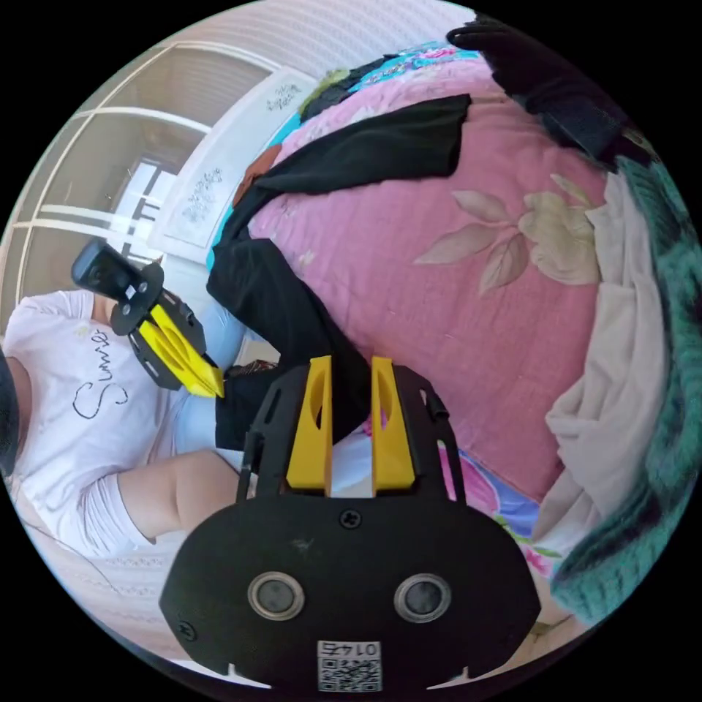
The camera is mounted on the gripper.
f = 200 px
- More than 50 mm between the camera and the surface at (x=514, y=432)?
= Yes.
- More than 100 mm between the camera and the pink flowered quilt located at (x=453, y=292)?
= Yes.
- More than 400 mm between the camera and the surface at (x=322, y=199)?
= No.
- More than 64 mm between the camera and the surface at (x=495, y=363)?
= Yes.
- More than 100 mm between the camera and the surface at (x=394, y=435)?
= No.
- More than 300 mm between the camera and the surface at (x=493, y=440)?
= No.
